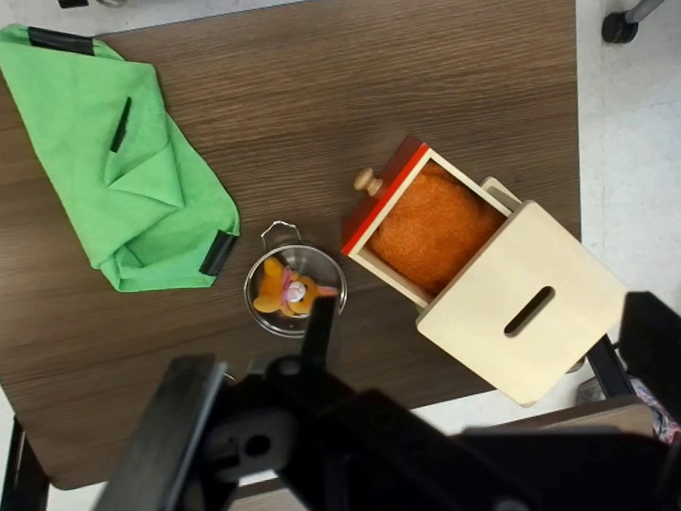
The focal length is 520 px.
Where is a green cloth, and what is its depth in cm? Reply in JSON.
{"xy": [147, 201], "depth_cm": 46.5}
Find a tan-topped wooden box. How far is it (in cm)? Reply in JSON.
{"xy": [518, 316], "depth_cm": 46.7}
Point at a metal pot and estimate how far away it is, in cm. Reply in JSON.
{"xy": [301, 256], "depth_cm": 51.1}
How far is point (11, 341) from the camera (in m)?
0.510
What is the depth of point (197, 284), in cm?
51.0
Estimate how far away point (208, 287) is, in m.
0.518
